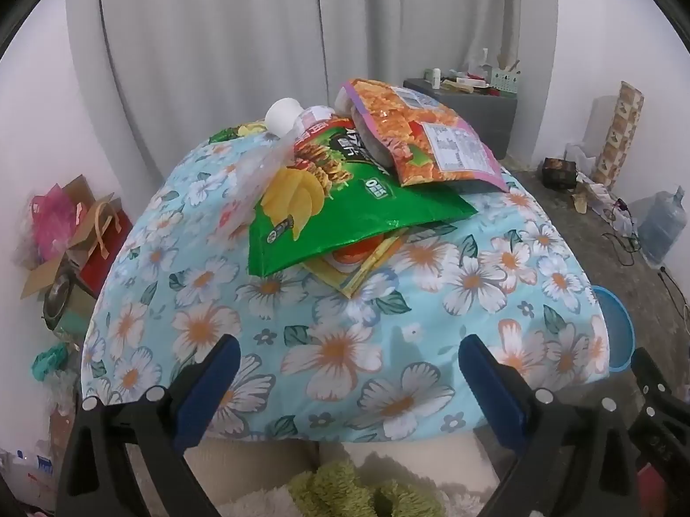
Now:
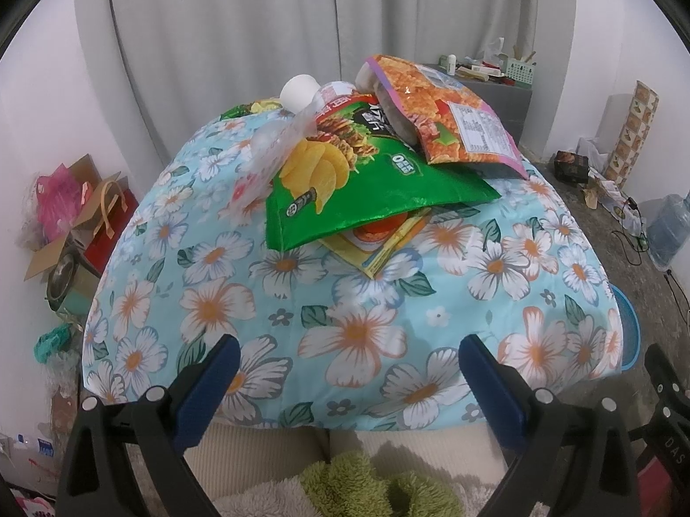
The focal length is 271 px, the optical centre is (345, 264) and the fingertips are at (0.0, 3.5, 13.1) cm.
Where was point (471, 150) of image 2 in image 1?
[445, 169]
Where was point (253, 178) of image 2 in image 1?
[238, 205]
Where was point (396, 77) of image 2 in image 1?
[371, 100]
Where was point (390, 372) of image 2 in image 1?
[366, 386]
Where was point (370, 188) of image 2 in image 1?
[345, 214]
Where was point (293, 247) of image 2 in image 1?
[274, 271]
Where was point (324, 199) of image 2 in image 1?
[301, 225]
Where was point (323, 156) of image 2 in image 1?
[300, 183]
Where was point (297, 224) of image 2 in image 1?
[276, 250]
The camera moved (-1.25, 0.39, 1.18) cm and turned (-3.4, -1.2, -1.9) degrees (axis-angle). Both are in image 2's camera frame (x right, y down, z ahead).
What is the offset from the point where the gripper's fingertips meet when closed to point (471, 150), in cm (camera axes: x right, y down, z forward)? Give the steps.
In image 1: (445, 169)
Lens distortion: too large to triangulate
Depth: about 20.3 cm
Right of the camera: about 10.9 cm
Down from the camera: about -10.0 cm
From the fingertips = (right, down, depth) - fingertips = (10.9, -10.0, 20.3) - (0.0, 3.5, 13.1) = (10.9, -13.5, 7.2) cm
Between the fingers? no
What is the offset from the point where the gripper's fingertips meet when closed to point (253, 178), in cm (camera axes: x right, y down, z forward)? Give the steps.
In image 1: (238, 205)
Lens distortion: small
Without the rotation = (238, 205) rotated by (3.4, 1.2, 1.9) degrees = (245, 185)
Disparity in x = 245 - 253 = -8 px, too small to triangulate
Depth: about 24.2 cm
Right of the camera: about -8.9 cm
Down from the camera: about -8.3 cm
From the fingertips = (right, down, depth) - fingertips = (-8.9, -8.3, 24.2) - (0.0, 3.5, 13.1) = (-8.9, -11.8, 11.1) cm
Between the fingers? no
